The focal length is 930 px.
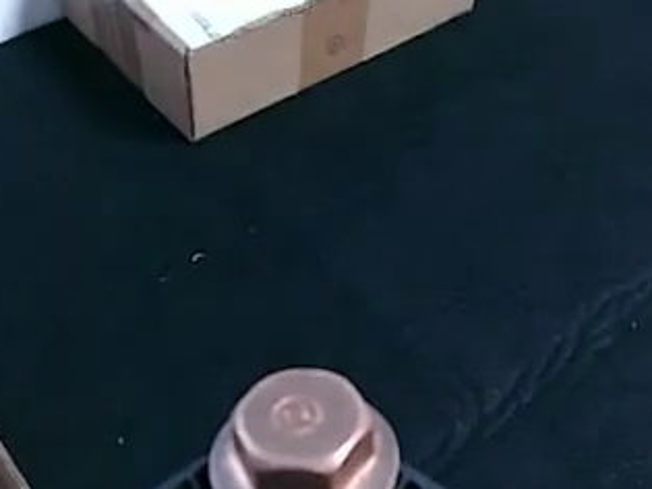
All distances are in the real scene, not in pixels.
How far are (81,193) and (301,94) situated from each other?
13.2cm

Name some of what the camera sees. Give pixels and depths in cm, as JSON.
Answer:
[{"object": "copper bolt", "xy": [301, 450], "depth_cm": 10.6}]

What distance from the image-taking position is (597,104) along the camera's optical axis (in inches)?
20.01

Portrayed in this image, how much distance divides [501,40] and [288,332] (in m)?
0.246

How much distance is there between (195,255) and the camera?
44.3cm

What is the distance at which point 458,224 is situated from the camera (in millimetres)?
448

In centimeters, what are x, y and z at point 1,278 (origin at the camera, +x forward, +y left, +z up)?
(43.0, 14.4, -1.6)

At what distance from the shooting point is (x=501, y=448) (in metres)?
0.376

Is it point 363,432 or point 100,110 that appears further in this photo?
point 100,110

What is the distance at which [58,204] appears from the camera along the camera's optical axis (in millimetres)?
459

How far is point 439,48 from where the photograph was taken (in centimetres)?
54.6

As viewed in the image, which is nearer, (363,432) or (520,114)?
(363,432)

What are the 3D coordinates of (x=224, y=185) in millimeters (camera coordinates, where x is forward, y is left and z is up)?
(473, 50, 29)

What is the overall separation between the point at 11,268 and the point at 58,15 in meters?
0.197

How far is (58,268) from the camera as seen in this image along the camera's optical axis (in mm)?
432

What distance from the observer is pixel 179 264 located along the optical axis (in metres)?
0.438

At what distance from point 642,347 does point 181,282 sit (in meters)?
0.210

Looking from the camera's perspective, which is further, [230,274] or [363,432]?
[230,274]
